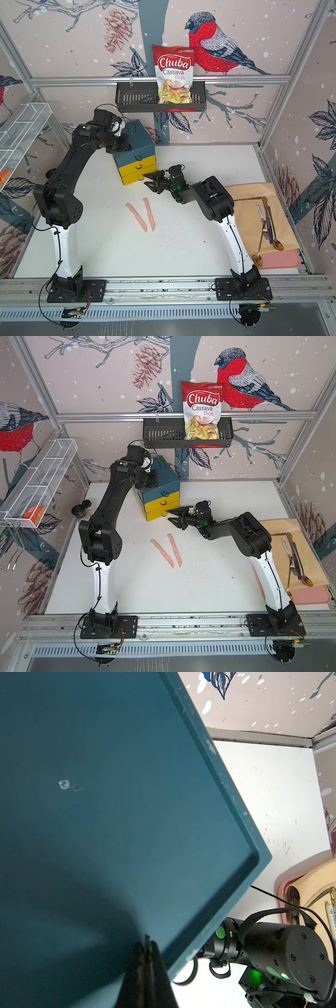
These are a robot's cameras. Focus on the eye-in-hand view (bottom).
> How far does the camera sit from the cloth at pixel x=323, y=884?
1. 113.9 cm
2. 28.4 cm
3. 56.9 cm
3
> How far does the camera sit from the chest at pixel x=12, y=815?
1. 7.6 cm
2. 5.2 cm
1
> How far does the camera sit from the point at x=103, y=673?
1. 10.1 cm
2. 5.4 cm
1
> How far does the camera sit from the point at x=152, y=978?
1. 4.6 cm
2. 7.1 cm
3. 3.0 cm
2
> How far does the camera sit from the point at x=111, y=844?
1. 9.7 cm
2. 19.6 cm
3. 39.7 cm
1
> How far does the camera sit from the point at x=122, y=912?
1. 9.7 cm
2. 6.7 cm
1
